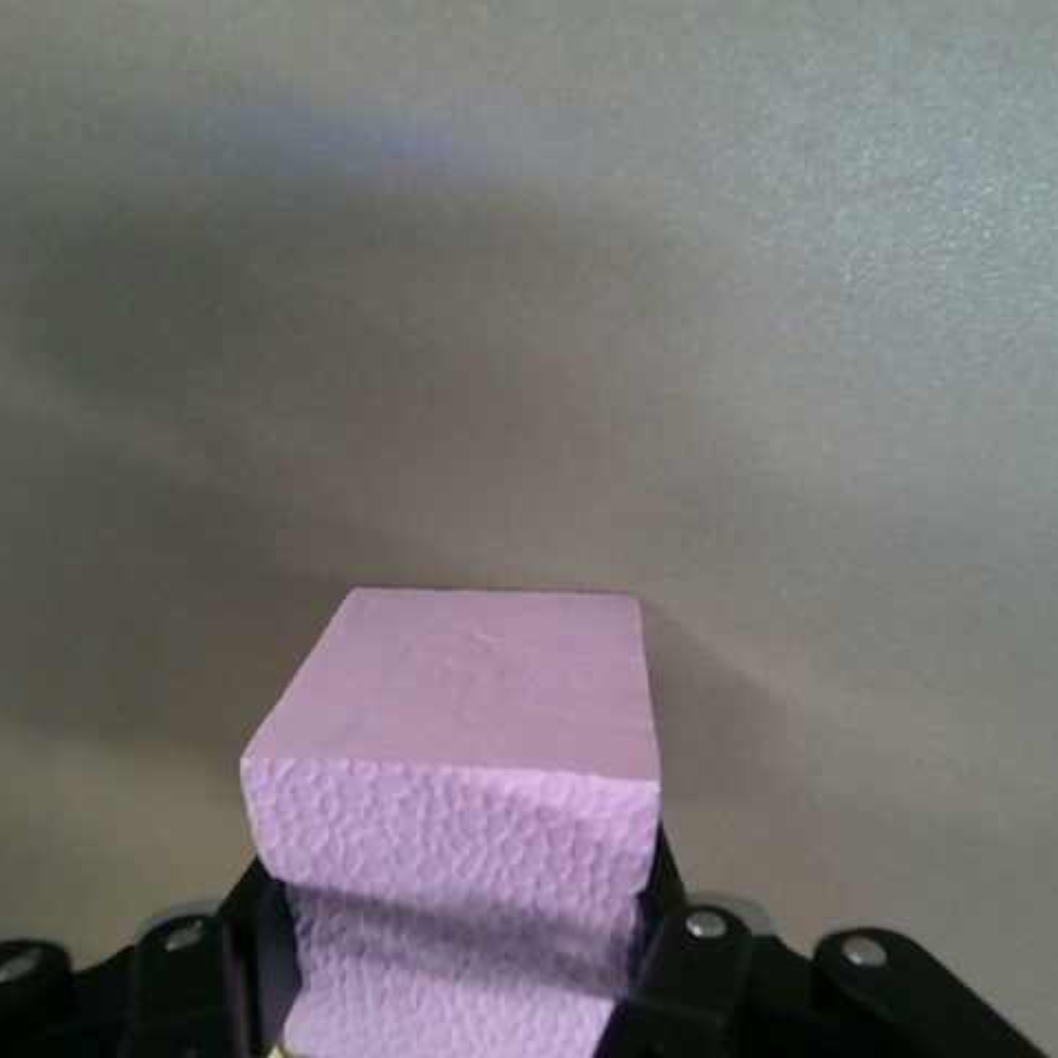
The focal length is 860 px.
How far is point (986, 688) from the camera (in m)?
0.17
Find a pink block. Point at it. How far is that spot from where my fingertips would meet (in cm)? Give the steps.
Where the fingertips would meet: pixel (471, 843), depth ≈ 16.4 cm
Pink block: pixel (450, 772), depth ≈ 11.9 cm
Ahead = object depth - fingertip depth = 11.9 - 16.4 = -4.5 cm
Right of the fingertips ≈ 0.0 cm
Down from the fingertips ≈ -2.6 cm
Total distance = √(ahead² + right² + down²) = √((-4.5)² + 0.0² + (-2.6)²) = 5.2 cm
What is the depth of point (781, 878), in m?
0.19
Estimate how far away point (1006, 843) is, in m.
0.18
